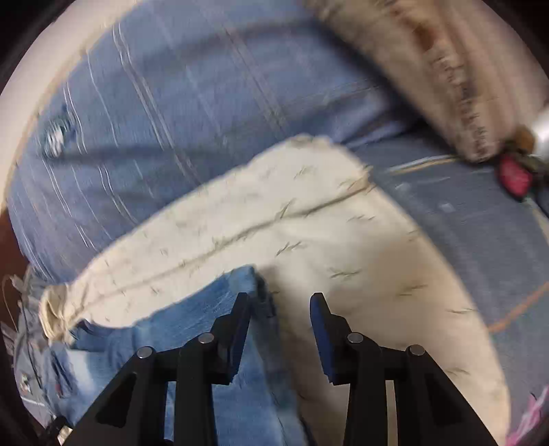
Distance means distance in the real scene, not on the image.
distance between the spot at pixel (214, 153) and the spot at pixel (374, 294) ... 25cm
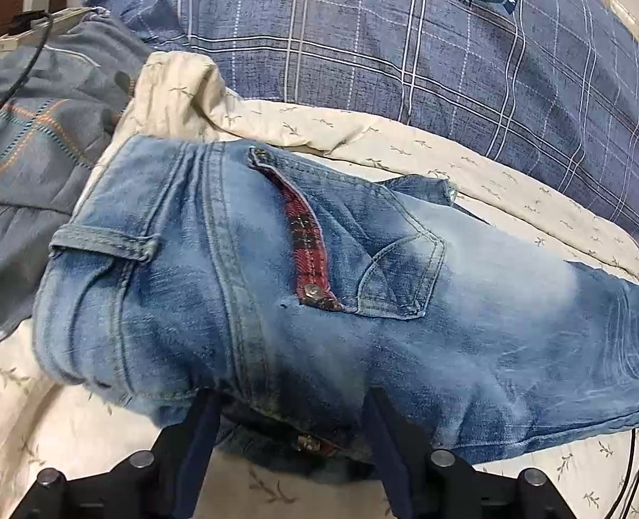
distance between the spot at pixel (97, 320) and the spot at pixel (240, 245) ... 7cm
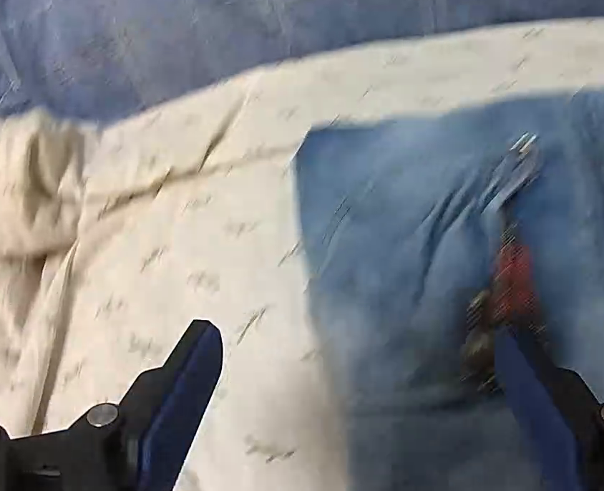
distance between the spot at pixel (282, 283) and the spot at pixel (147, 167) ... 17cm
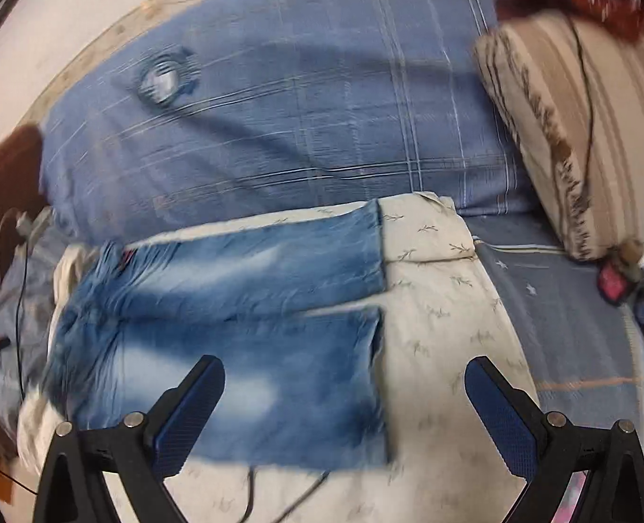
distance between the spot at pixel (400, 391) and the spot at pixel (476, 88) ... 42cm
